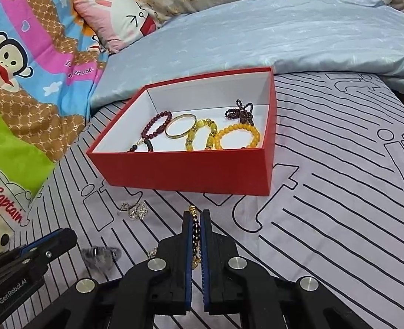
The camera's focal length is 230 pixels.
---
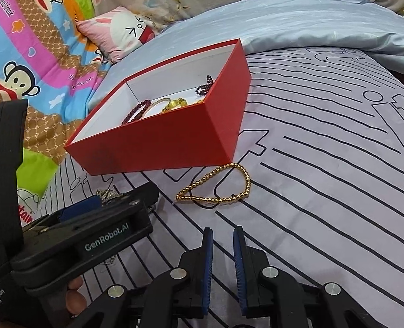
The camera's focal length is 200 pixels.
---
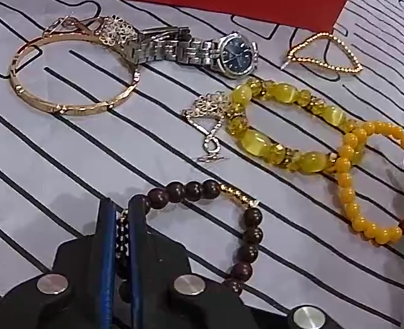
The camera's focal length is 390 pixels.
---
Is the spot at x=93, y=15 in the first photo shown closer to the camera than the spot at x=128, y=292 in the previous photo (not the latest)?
No

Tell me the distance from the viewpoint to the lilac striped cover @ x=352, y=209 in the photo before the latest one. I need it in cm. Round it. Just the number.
11

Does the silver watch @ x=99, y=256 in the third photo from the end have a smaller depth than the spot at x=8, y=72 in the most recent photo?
No

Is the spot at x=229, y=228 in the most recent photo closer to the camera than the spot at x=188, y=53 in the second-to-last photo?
Yes

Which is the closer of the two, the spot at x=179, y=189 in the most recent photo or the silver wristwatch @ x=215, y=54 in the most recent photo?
spot at x=179, y=189 in the most recent photo

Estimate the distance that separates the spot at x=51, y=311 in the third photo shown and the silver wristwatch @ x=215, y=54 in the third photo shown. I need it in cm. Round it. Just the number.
16

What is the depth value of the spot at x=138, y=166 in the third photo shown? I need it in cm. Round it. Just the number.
16

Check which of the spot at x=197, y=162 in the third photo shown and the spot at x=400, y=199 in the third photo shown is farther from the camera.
spot at x=400, y=199 in the third photo shown

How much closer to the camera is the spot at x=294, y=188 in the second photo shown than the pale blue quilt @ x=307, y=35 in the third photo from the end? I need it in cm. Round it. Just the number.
33

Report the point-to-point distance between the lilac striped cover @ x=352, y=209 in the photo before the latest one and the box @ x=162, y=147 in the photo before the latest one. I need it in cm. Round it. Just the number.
17

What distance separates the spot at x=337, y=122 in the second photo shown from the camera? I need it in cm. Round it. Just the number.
16

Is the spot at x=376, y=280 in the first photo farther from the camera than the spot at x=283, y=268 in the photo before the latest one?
Yes

